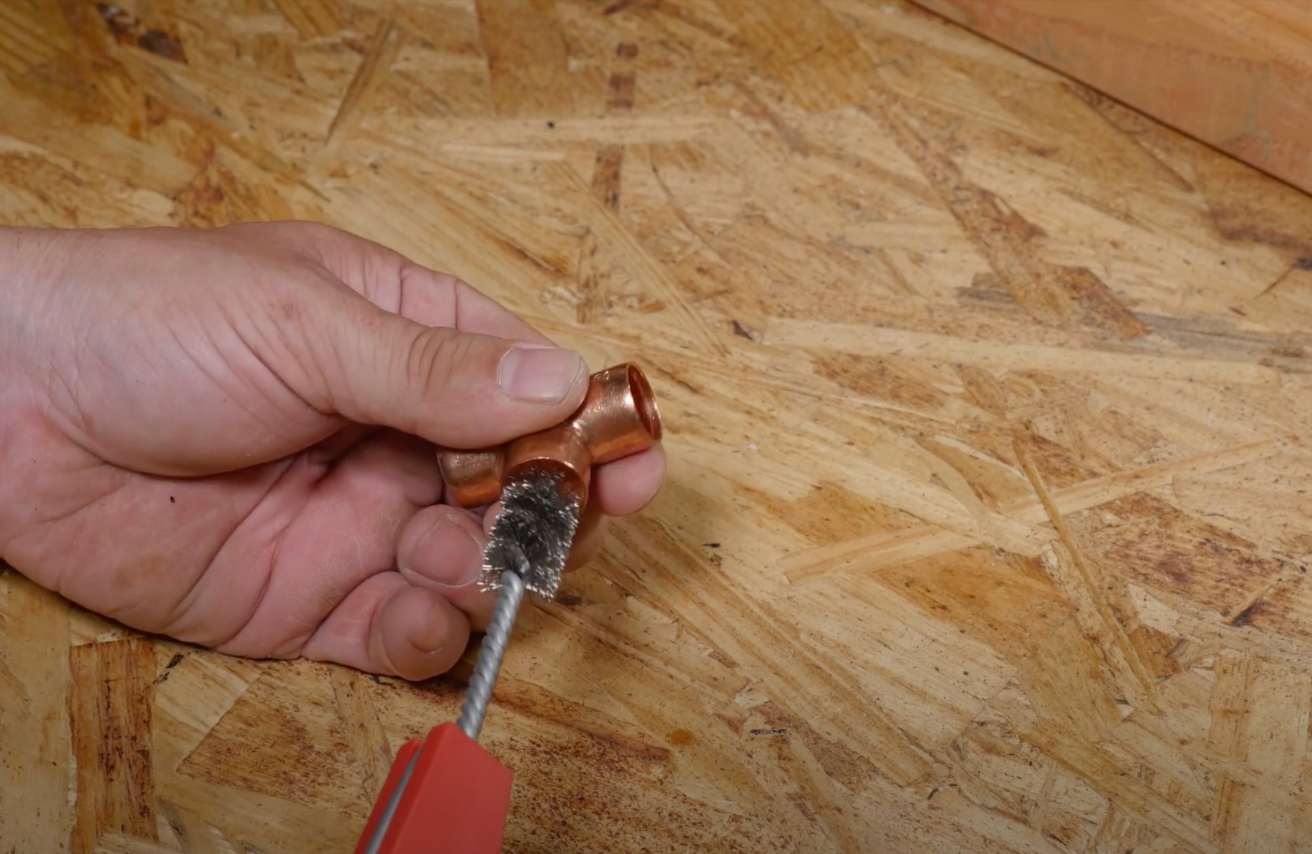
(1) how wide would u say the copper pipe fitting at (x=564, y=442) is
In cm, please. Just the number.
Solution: 1.6
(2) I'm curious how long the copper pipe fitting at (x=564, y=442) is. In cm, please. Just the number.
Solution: 4.4
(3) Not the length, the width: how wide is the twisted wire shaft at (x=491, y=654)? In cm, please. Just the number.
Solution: 0.4
